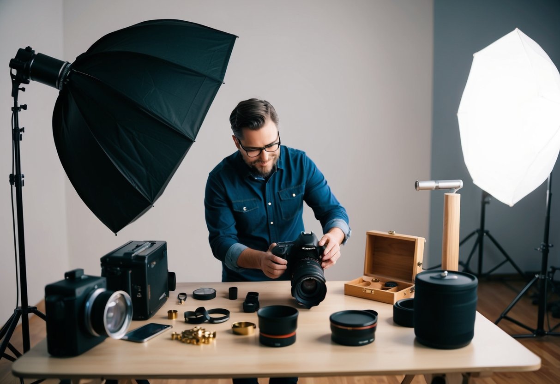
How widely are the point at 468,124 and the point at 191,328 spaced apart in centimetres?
151

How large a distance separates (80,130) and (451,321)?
46.9 inches

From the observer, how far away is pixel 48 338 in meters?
1.12

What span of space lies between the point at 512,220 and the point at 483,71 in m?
2.17

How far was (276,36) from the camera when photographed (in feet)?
11.3

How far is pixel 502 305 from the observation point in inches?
127

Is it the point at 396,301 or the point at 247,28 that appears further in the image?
the point at 247,28

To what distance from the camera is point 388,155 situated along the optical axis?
3.62 m

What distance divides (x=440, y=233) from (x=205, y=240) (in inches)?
77.3

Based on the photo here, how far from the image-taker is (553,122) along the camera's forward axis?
6.54 feet

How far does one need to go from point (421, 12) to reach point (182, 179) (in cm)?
225

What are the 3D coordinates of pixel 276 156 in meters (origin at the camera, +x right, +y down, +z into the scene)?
(-0.01, -0.14, 1.83)

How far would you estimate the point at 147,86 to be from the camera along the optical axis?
1404 millimetres

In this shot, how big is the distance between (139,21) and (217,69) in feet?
7.32

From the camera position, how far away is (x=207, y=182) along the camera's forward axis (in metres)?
1.90

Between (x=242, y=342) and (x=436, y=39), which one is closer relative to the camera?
(x=242, y=342)

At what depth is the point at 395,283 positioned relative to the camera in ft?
5.24

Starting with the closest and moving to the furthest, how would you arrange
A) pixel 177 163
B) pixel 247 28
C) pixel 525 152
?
pixel 177 163 → pixel 525 152 → pixel 247 28

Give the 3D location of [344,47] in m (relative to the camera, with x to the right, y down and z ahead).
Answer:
(0.49, -1.11, 3.50)

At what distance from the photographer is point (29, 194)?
2.99 meters

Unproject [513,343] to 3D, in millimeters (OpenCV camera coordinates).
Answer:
(603, 392, 1178)

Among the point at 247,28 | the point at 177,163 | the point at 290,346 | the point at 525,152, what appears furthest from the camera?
the point at 247,28

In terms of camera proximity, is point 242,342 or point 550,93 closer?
point 242,342
